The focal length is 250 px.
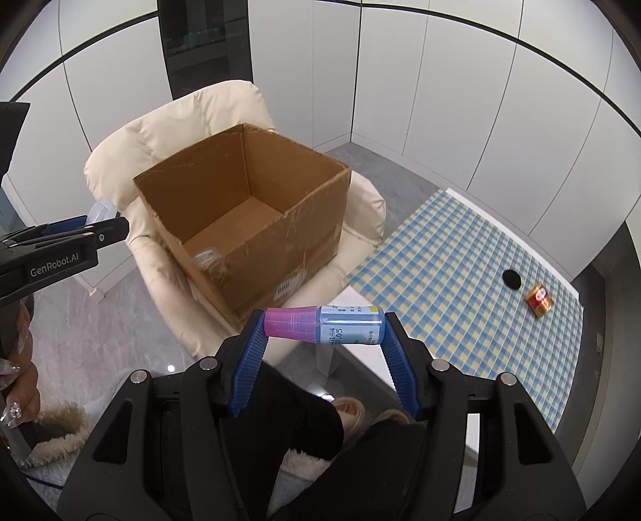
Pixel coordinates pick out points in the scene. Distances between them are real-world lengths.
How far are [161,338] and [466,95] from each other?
179.2 cm

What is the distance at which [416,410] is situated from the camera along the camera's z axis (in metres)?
0.061

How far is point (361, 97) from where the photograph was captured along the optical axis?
137.5cm

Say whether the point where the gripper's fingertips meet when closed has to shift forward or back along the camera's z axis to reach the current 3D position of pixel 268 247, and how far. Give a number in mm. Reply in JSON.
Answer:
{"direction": "forward", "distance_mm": 182}

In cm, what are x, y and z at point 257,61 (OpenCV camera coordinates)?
(-28.4, -85.6, 82.7)

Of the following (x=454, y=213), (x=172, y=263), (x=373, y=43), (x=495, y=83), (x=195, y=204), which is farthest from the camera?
(x=373, y=43)

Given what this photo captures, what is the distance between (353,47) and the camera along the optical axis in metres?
1.104

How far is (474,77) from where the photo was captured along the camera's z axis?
802 millimetres

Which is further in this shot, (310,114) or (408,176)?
(408,176)

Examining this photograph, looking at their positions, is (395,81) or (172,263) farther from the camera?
(395,81)

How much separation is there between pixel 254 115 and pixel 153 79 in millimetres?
510

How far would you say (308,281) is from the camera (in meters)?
0.506

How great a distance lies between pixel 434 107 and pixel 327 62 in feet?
2.122

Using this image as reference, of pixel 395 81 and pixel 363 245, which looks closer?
pixel 363 245

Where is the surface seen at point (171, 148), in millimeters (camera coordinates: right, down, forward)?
(-365, -256, 482)

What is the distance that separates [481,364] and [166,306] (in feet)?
1.774

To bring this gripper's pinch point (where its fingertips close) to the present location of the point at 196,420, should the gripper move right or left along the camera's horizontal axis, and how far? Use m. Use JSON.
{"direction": "left", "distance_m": 0.035}

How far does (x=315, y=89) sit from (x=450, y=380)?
1.465m

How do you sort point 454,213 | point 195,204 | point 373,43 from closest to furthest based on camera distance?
1. point 195,204
2. point 454,213
3. point 373,43

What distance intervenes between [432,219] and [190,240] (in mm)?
592

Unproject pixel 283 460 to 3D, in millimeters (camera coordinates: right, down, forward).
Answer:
(-57, 307, 268)

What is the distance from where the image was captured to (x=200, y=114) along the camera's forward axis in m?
0.508

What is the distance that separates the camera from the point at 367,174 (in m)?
1.431

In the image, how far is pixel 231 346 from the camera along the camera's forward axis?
0.089 m

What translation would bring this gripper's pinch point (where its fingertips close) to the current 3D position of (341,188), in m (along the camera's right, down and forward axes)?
(0.030, -0.139, 0.250)

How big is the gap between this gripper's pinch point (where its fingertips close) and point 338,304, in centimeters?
30.2

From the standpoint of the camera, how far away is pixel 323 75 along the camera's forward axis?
1134mm
